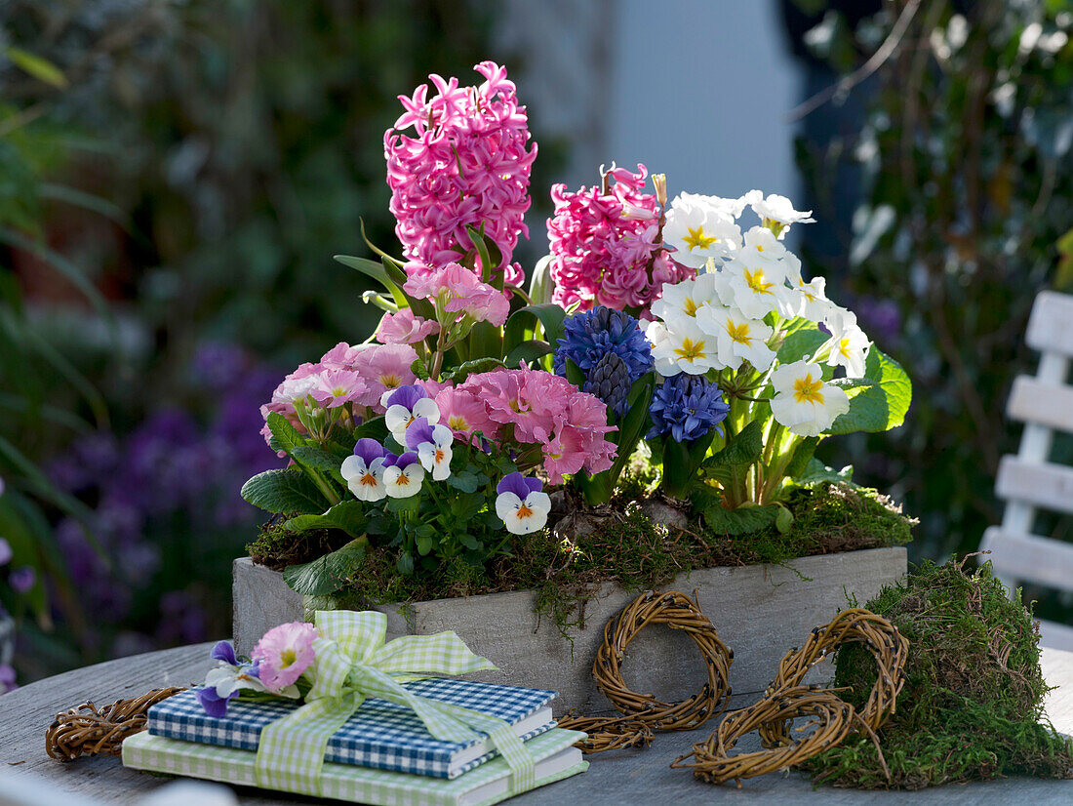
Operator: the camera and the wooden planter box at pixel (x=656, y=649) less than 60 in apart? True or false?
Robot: True
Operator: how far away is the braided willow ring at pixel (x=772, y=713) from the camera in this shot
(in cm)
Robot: 97.1 cm
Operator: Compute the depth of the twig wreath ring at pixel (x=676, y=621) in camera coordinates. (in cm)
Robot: 105.8 cm
